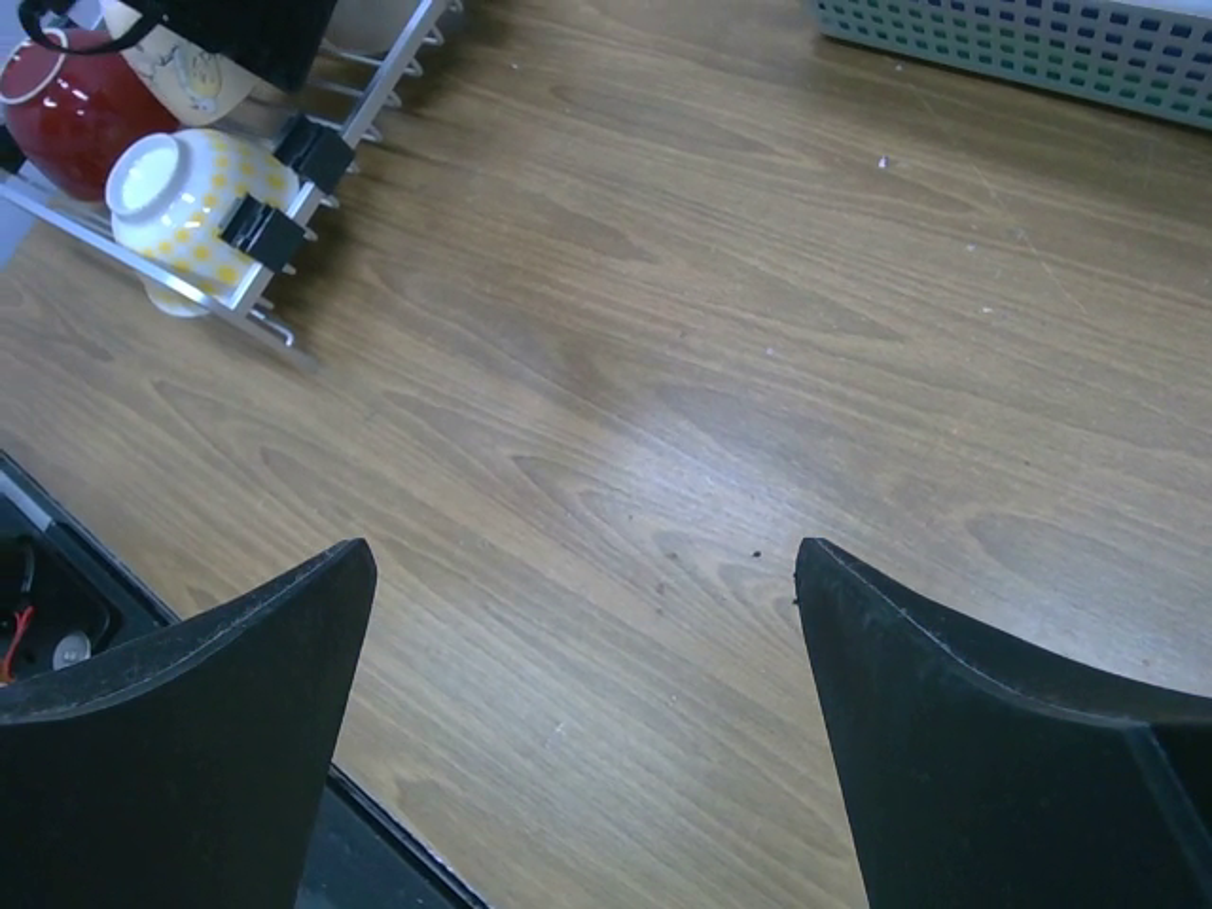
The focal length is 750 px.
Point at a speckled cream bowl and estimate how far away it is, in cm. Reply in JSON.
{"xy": [175, 184], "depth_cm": 40.4}
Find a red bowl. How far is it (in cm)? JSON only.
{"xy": [78, 112], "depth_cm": 47.1}
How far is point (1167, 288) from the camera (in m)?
0.313
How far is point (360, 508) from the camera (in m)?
0.422
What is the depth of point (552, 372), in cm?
40.5
